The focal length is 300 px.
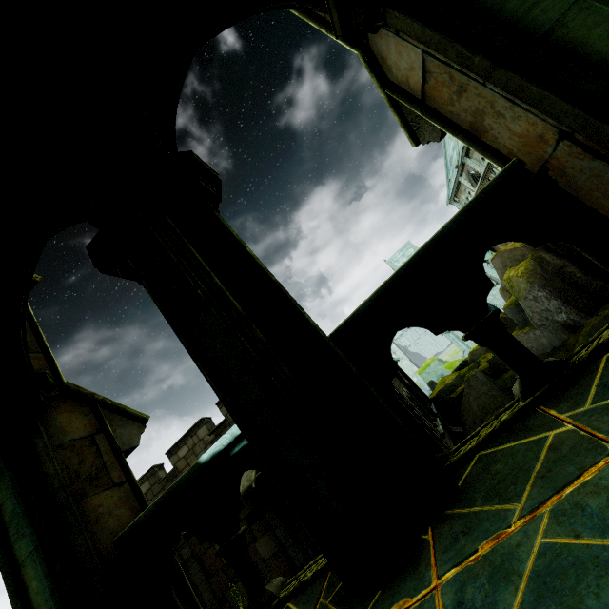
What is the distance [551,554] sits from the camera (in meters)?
1.05

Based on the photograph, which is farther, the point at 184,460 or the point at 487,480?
the point at 184,460

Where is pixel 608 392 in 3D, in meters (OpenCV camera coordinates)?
(1.57, 0.45, 1.57)

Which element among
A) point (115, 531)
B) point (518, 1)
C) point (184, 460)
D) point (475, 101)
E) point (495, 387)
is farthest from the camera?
point (495, 387)

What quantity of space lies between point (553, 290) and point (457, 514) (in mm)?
14955

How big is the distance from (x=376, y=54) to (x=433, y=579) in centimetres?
407

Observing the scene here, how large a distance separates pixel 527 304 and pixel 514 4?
48.9 ft

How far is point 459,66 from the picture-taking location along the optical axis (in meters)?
2.35

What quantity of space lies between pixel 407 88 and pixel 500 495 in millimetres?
3463

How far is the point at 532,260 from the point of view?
47.6 ft

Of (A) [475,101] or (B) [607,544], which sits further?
(A) [475,101]

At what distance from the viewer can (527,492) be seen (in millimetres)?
1383

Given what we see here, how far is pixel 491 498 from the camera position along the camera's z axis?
1549 millimetres

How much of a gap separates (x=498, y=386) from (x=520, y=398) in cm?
1710

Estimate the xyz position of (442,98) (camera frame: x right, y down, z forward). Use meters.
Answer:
(1.26, -1.87, 2.76)

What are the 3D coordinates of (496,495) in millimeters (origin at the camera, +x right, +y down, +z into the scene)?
(969, 964, 1539)

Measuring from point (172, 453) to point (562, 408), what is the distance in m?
16.3

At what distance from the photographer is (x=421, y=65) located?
8.71 ft

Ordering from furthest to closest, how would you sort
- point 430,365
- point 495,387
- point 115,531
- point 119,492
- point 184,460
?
point 430,365 > point 495,387 > point 184,460 > point 119,492 > point 115,531

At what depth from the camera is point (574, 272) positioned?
13.4 metres

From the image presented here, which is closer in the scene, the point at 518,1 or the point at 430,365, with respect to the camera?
the point at 518,1

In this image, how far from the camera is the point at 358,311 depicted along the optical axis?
8.25 feet

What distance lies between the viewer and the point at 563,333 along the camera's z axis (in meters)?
13.0
